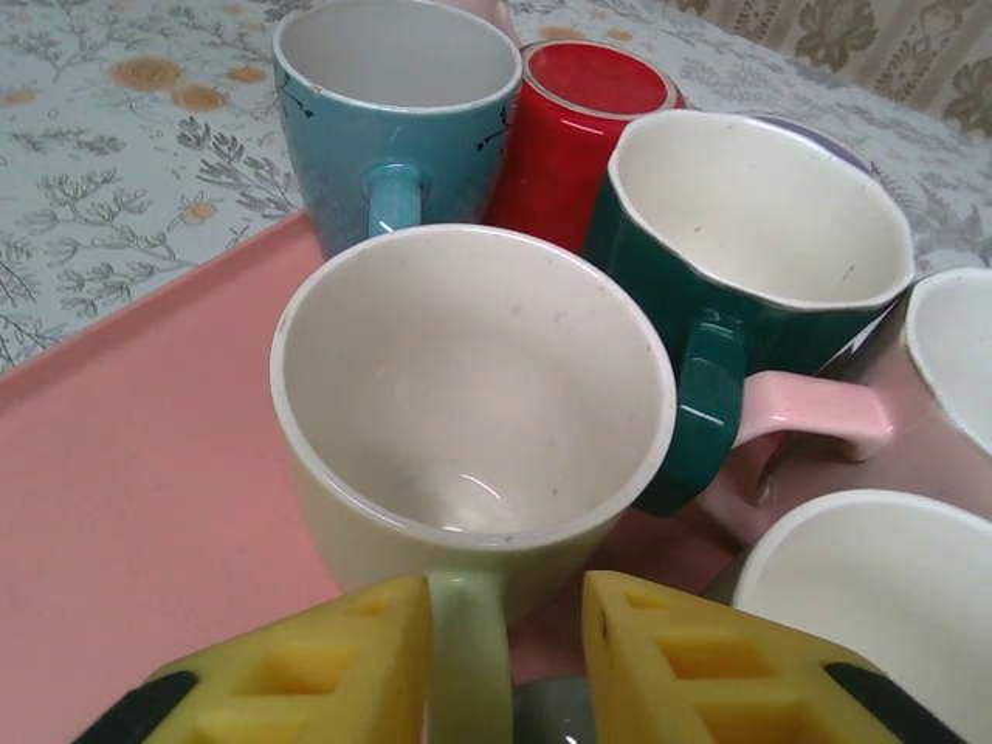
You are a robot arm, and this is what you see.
Prompt: What would it take, sideways and vertically, for the arm to point at the red mug @ (583, 89)?
Response: 0.035 m right and 0.072 m up should do it.

Prompt: Does the hand's line of travel pass the pink mug @ (918, 414) at a distance of 0.04 m or less? Return a boolean.
Response: false

Prompt: From fingertips to the teal mug @ (760, 248), what's the distance?
Response: The fingertips are 0.143 m from the teal mug @ (760, 248).

Prompt: Tell me if the tray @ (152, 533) is further right than the fingers. Return a boolean.
Response: false

Prompt: Distance the end effector must still advance to draw even with the pink mug @ (918, 414)?
Response: 0.040 m in the pointing direction.

Prompt: Along the gripper's pointing direction, would the tray lie beyond a 0.2 m advance? Return a boolean.
Response: false

Prompt: The red mug @ (583, 89) — how far ahead of the fingertips along the approach axis?
Response: 0.204 m ahead.

